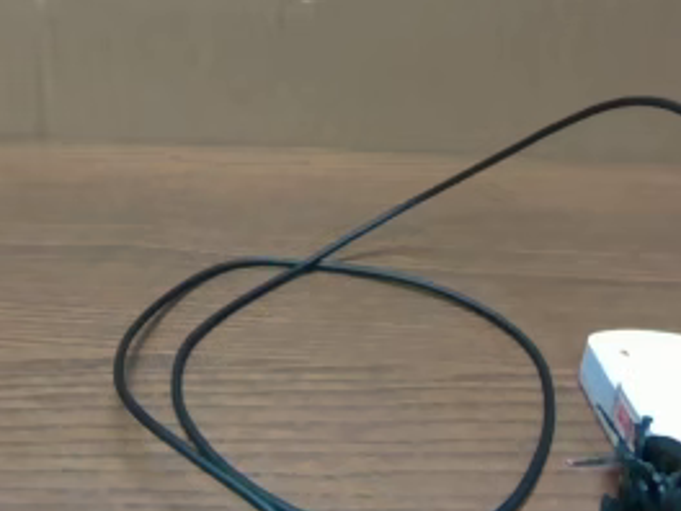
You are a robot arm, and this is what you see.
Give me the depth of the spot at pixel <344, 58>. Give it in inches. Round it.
I'd estimate 23 in.

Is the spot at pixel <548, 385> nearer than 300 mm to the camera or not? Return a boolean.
false

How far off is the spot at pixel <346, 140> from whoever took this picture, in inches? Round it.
Approximately 25 in.

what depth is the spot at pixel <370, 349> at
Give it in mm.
419 mm, roughly.

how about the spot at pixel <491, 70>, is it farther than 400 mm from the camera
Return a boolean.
true

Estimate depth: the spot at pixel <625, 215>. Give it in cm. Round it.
57 cm.

